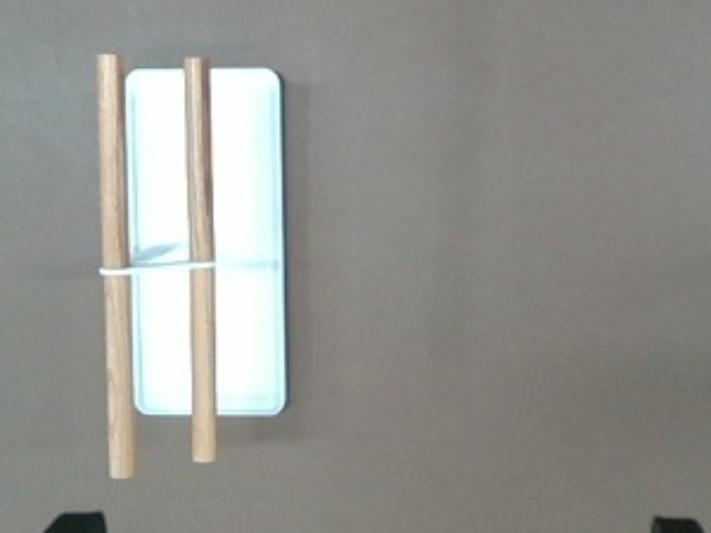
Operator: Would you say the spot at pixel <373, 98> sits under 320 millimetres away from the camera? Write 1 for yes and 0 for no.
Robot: 0
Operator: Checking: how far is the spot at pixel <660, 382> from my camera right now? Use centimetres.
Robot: Its depth is about 63.5 centimetres.
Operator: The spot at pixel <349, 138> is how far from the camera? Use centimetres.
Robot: Roughly 64.0 centimetres from the viewpoint.
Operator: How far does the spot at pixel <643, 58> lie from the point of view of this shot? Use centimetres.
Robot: The depth is 61.3 centimetres.
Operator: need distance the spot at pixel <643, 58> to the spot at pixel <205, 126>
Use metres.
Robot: About 0.299 metres, straight-line.
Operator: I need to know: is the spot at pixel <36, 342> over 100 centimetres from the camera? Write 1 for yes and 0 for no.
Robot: 0
